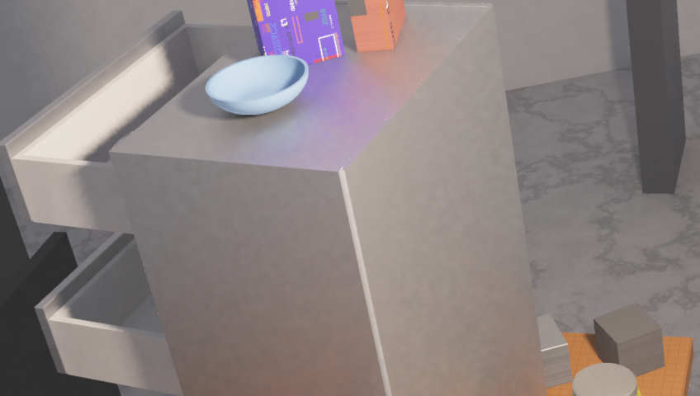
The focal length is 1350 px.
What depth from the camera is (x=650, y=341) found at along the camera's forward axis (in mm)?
1583

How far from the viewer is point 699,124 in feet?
11.875

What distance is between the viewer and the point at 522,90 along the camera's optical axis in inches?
156.92

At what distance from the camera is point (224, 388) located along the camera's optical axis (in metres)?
1.325

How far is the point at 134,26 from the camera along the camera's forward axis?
12.553 ft

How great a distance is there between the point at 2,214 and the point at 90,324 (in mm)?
1492

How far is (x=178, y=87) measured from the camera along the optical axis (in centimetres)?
152.8

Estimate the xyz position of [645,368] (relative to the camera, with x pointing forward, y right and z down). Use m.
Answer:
(1.599, 0.350, 0.201)

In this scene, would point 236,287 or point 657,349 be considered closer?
point 236,287

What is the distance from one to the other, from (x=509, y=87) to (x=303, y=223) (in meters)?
2.907

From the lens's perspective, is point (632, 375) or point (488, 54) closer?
point (488, 54)

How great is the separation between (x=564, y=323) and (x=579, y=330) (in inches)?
1.73

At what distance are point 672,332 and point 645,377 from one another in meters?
1.315

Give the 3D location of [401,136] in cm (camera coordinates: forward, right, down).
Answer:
(119.9, 4.6, -5.4)

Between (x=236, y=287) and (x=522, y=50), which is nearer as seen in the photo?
(x=236, y=287)

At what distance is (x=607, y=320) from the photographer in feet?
5.278

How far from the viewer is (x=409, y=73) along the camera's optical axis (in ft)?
4.103
